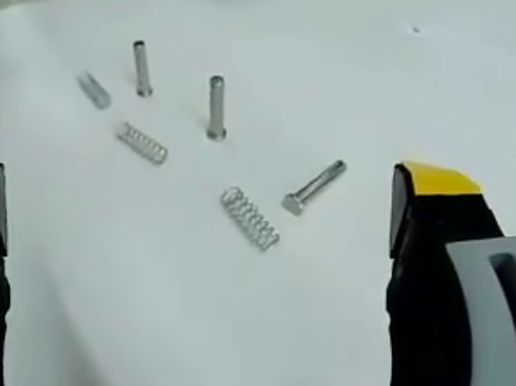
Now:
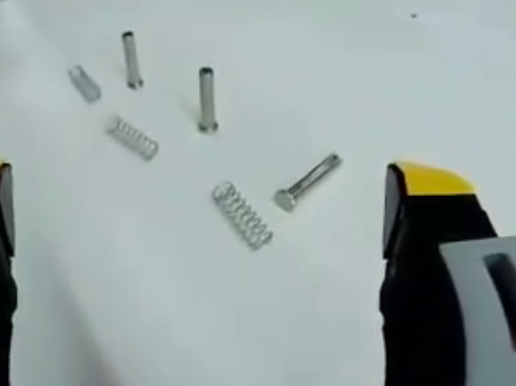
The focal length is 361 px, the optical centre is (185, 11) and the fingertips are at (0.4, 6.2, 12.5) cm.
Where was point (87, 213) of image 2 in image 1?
[97, 216]
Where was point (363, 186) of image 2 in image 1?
[366, 191]
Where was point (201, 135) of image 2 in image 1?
[210, 141]
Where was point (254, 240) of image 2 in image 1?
[261, 242]
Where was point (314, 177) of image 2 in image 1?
[320, 182]
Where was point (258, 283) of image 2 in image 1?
[265, 283]
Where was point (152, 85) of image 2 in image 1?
[161, 94]
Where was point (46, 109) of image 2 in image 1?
[56, 115]
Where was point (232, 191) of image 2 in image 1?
[240, 195]
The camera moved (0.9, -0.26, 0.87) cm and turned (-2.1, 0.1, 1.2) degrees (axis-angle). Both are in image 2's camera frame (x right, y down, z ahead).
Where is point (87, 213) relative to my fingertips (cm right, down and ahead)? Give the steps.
Match in image 1: (97, 216)
Lens distortion: too large to triangulate
Depth by eye ≈ 21.5 cm
Right of the camera ≈ -6.8 cm
Down from the camera ≈ 14.0 cm
Offset = (right, down, depth) - fingertips = (-6.8, 14.0, 21.5) - (0.4, 6.2, 12.5) = (-7.2, 7.8, 9.0) cm
If I closed now, would that point be between the fingertips? no
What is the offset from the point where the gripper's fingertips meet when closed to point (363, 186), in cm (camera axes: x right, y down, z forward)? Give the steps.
Match in image 1: (366, 191)
Lens distortion: too large to triangulate
Depth by eye ≈ 21.6 cm
Right of the camera ≈ 12.8 cm
Down from the camera ≈ 12.6 cm
Offset = (right, down, depth) - fingertips = (12.8, 12.6, 21.6) - (0.4, 6.2, 12.5) = (12.4, 6.4, 9.1) cm
If I closed now, would that point be between the fingertips? no
